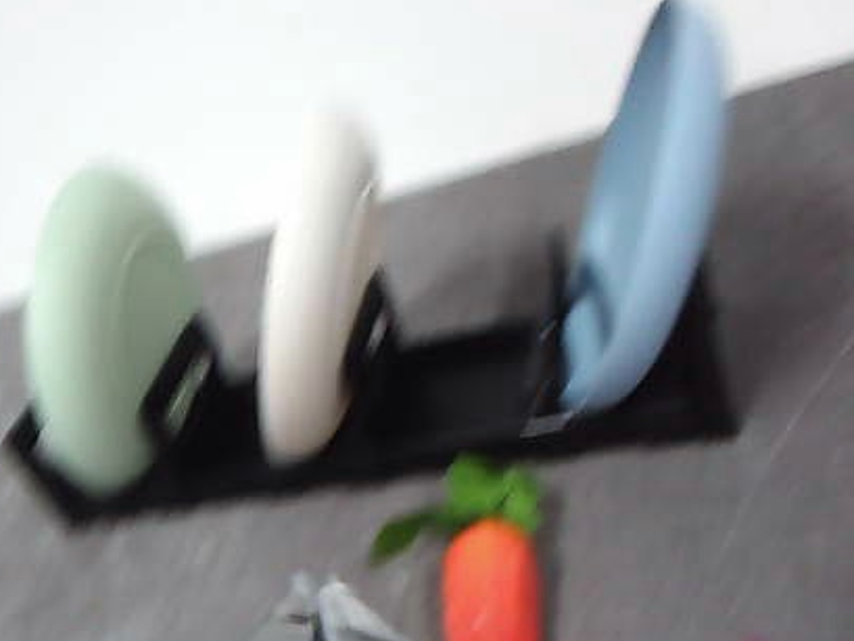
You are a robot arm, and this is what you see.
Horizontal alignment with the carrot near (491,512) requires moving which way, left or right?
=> Right
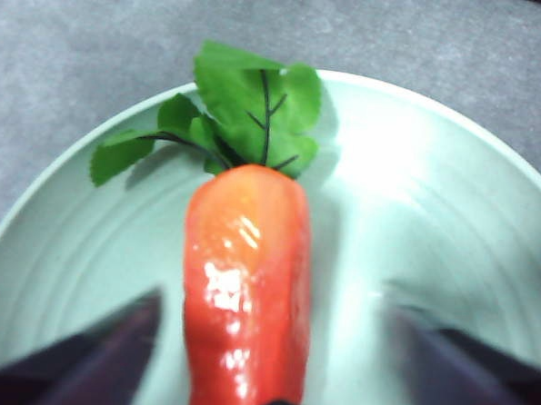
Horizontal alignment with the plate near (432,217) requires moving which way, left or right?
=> Right
